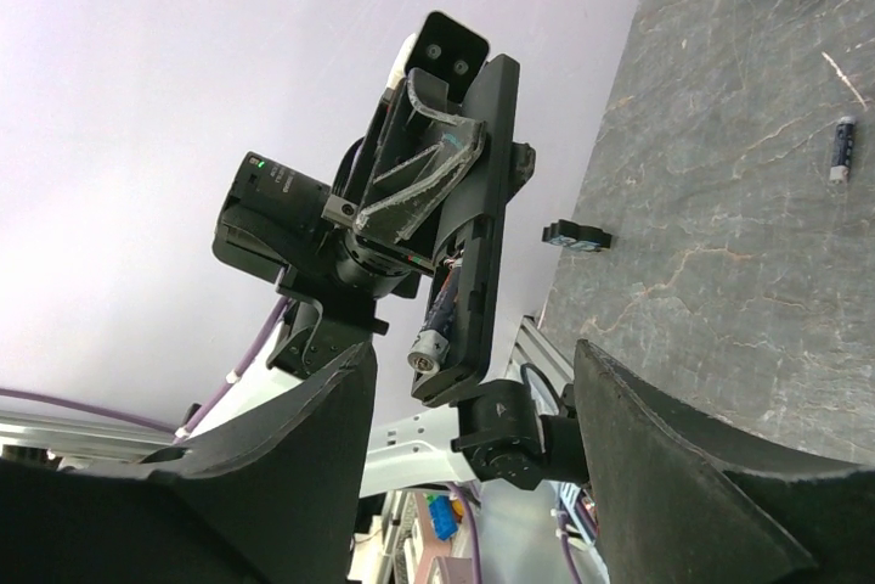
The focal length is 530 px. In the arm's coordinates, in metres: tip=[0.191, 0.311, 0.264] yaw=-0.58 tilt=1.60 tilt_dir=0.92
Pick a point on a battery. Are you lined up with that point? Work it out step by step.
Battery: at (844, 128)
Going straight down, the gripper lands at: (473, 353)
Offset right in the image ≈ 0.037 m
Offset up in the image ≈ 0.215 m
Image right, in the arm's axes = (cos(yaw), sin(yaw)) = (cos(-0.58), sin(-0.58)) = (0.836, -0.548)
Image up, in the arm's axes = (-sin(yaw), cos(yaw)) = (0.548, 0.836)
Move = offset right · image right + offset up · image up = 0.037 · (0.836, -0.548) + 0.215 · (0.548, 0.836) = (0.149, 0.159) m
Goal = tip + move = (0.191, 0.311) + (0.149, 0.159) = (0.340, 0.470) m
Length of the move = √(0.149² + 0.159²) = 0.218 m
Lined up (within 0.02 m)? 0.218 ≥ 0.02, so no
